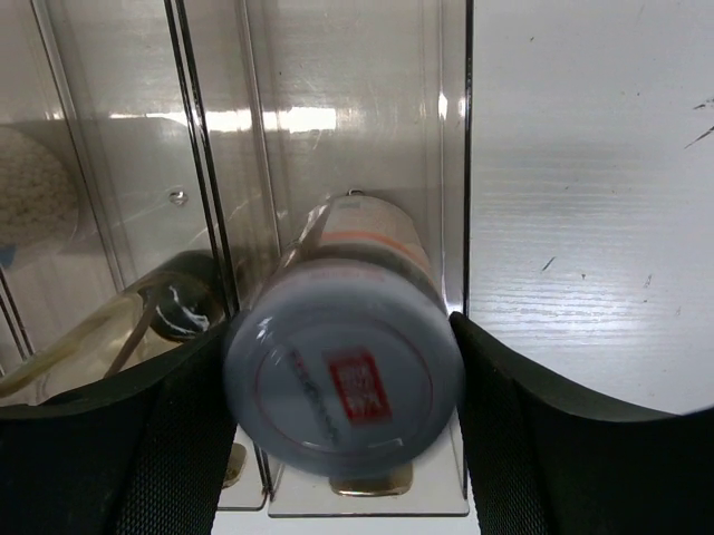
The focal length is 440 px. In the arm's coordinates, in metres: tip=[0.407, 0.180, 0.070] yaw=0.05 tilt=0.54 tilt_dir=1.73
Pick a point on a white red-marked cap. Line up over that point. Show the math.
White red-marked cap: at (348, 373)
Spot straight below the gripper: (349, 320)
Error right in the picture ≈ 0.004 m
Error up in the picture ≈ 0.008 m, after correcting for the viewing angle (in raw pixels, the point is below the landing spot)
Picture right, in the arm's axes = (cos(yaw), sin(yaw)) = (cos(0.05), sin(0.05)) = (0.999, 0.050)
Picture up, in the arm's axes = (-sin(yaw), cos(yaw)) = (-0.050, 0.999)
Move = error right × picture right + error up × picture up = 0.004 × (0.999, 0.050) + 0.008 × (-0.050, 0.999) = (0.004, 0.008) m
Target = tip + move = (0.407, 0.180) + (0.004, 0.008) = (0.411, 0.188) m
Length of the move = √(0.004² + 0.008²) = 0.009 m
Already lined up (within 0.02 m)? 0.009 < 0.02, so yes
